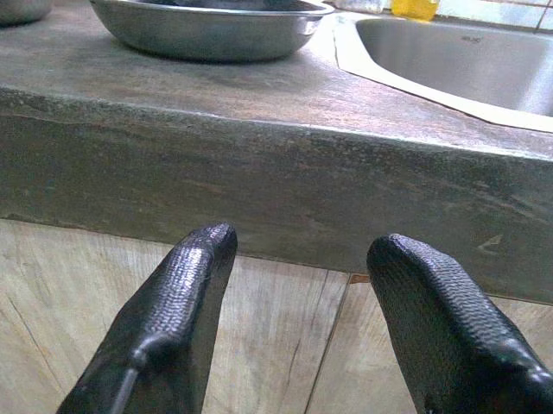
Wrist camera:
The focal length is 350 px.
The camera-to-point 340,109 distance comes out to 16.2 centimeters.
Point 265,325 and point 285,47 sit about 20.8 centimeters from each other.
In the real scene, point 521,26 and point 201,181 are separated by 62.0 centimeters, point to point.
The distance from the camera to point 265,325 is 28.4 centimeters.
